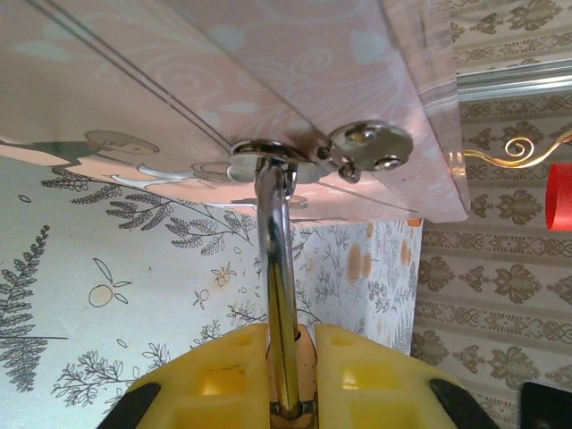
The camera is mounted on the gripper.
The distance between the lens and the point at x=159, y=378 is 6.6 centimeters.
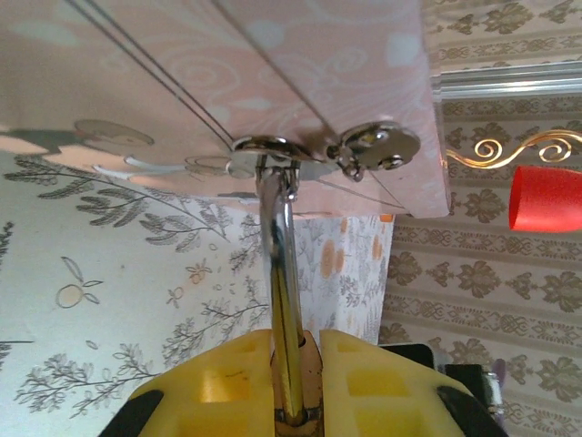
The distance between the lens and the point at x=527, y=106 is 69.4 centimeters.
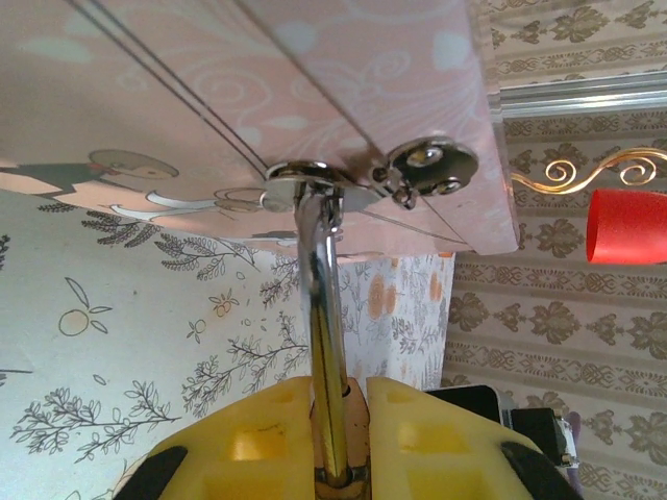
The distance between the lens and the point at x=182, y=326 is 15.8 centimeters.
